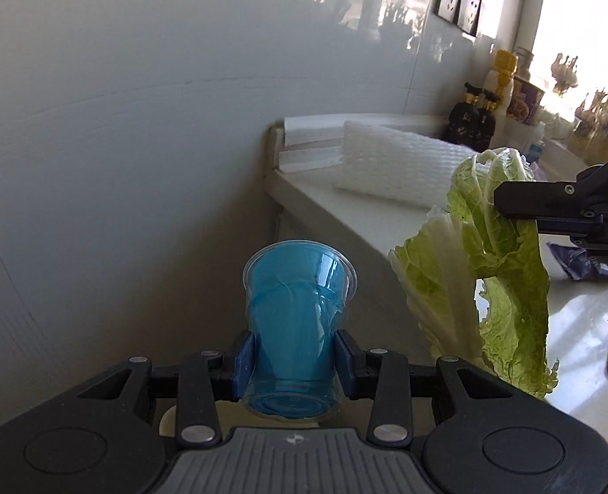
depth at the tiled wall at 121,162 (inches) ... 9.9
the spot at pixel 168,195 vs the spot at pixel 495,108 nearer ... spot at pixel 168,195
